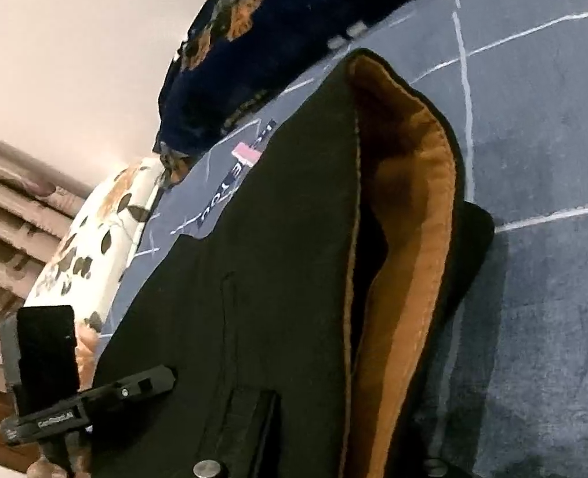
Operator: Out of the surface at (445, 276) and the surface at (267, 50), which is closer in?
Robot: surface at (445, 276)
Operator: need distance the surface at (252, 39) to the surface at (452, 430)
Give it in cm.
Robot: 41.4
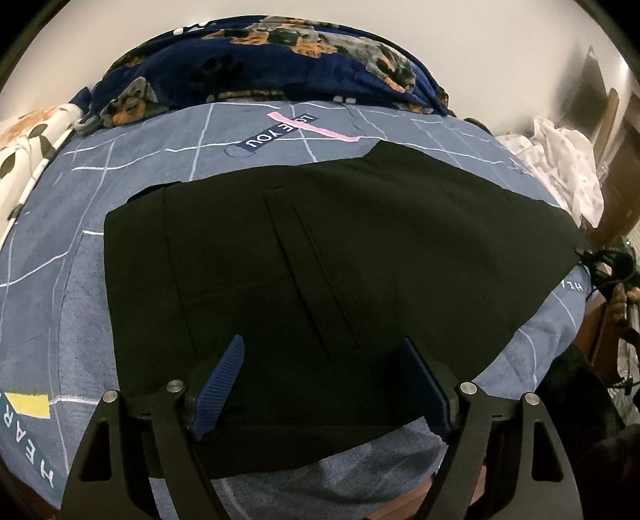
Operator: Out of the surface at (481, 119) and the surface at (256, 433), which is closer in?
Robot: surface at (256, 433)
Operator: need distance the surface at (399, 147) to the surface at (481, 119)
Give it in cm.
Robot: 84.6
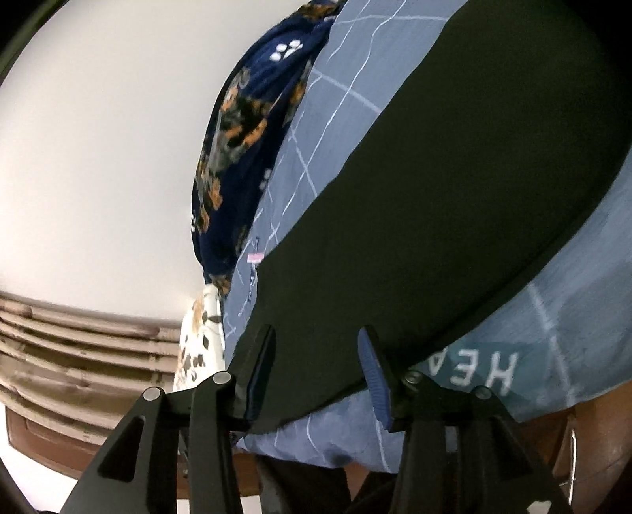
Operator: Out of the surface at (236, 236) and the surface at (195, 408), which is closer in?
Robot: surface at (195, 408)
Operator: need distance the surface at (180, 170) to the surface at (224, 139)
Give it in cm.
Robot: 27.5
